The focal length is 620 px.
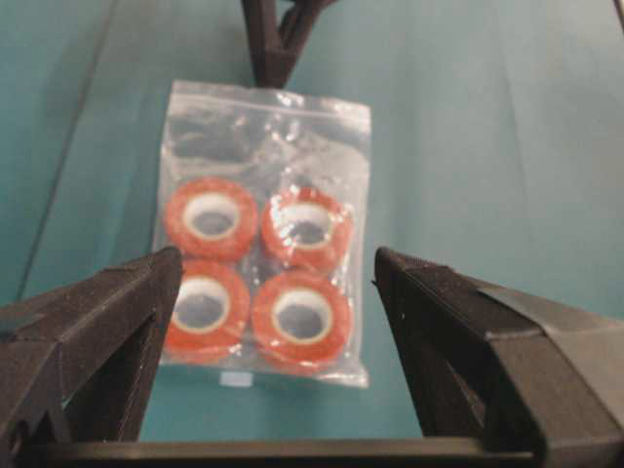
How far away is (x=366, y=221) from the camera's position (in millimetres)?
409

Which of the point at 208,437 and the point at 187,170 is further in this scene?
the point at 187,170

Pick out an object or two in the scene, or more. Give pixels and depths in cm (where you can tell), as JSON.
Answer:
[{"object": "teal table", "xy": [487, 146], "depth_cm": 46.2}, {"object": "bag", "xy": [265, 229]}]

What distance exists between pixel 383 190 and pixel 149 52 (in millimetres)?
210

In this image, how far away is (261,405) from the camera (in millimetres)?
334

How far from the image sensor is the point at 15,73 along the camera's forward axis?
44.6 centimetres

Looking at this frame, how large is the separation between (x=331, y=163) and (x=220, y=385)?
17.2cm

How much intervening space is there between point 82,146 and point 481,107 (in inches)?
11.77

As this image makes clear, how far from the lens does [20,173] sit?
15.66 inches

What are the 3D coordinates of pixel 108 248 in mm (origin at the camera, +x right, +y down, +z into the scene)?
(-116, 11, 374)

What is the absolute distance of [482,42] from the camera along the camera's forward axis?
1.749ft

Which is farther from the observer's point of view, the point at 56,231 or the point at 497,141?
the point at 497,141

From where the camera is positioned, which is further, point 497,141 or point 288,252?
point 497,141

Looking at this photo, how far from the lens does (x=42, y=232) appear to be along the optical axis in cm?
37.5

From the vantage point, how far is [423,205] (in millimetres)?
423

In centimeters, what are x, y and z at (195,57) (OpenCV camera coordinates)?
(-8.1, -13.3, 47.7)

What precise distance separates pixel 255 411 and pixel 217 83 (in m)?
0.25

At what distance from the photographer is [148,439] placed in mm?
318
